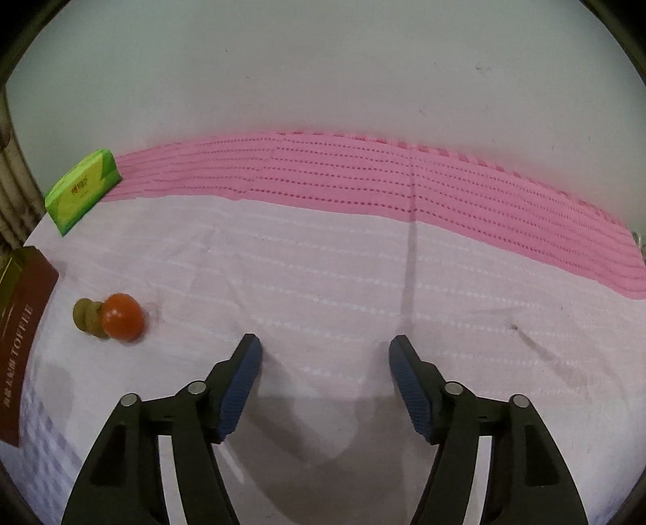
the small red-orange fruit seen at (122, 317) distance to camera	5 inches
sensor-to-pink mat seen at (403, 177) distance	9 inches
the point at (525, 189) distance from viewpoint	9 inches
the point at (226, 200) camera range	8 inches
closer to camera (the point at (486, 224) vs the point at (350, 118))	the point at (486, 224)
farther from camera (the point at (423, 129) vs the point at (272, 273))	the point at (423, 129)
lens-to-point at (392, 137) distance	10 inches
